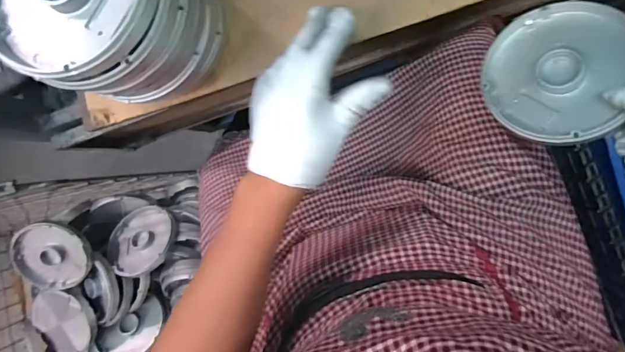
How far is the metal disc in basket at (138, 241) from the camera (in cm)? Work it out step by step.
Edge pixels: (142, 207), (142, 274)
Physical size ≈ 13.5 cm
Apparent size = 274 − 207 = 67 px
Focal length ≈ 410 px
Depth = focal length × physical size ÷ apparent size = 410 × 13.5 ÷ 67 = 82.6 cm
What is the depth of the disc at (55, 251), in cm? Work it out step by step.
Edge pixels: (10, 255), (91, 255)
Physical size ≈ 15.3 cm
Apparent size = 91 − 10 = 81 px
Depth = focal length × physical size ÷ apparent size = 410 × 15.3 ÷ 81 = 77.4 cm
